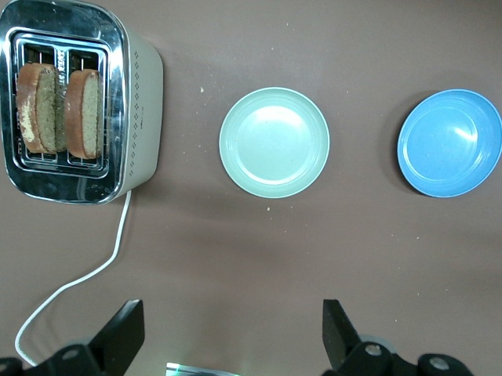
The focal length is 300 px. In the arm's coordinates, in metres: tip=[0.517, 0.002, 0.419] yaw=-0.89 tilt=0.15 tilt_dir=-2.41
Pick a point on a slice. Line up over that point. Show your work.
Slice: pixel (82, 131)
Going straight down, the gripper lands at: (245, 172)
Error right in the image ≈ -0.181 m
Error up in the image ≈ 0.090 m
Image right, in the arm's axes = (cos(yaw), sin(yaw)) = (cos(-0.89), sin(-0.89)) = (0.629, -0.777)
Image up, in the arm's axes = (-sin(yaw), cos(yaw)) = (0.777, 0.629)
Move = error right × image right + error up × image up = -0.181 × (0.629, -0.777) + 0.090 × (0.777, 0.629) = (-0.044, 0.197) m
Target = tip + move = (0.517, 0.002) + (-0.044, 0.197) = (0.473, 0.199) m
Distance to move = √((-0.044)² + 0.197²) = 0.202 m
Already lined up (within 0.02 m)? 0.202 ≥ 0.02, so no
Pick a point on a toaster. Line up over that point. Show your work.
Toaster: pixel (72, 35)
Going straight down, the gripper lands at: (245, 172)
Error right in the image ≈ -0.195 m
Error up in the image ≈ 0.199 m
Image right, in the arm's axes = (cos(yaw), sin(yaw)) = (cos(-0.89), sin(-0.89)) = (0.629, -0.777)
Image up, in the arm's axes = (-sin(yaw), cos(yaw)) = (0.777, 0.629)
Move = error right × image right + error up × image up = -0.195 × (0.629, -0.777) + 0.199 × (0.777, 0.629) = (0.032, 0.277) m
Target = tip + move = (0.517, 0.002) + (0.032, 0.277) = (0.549, 0.279) m
Distance to move = √(0.032² + 0.277²) = 0.279 m
Already lined up (within 0.02 m)? 0.279 ≥ 0.02, so no
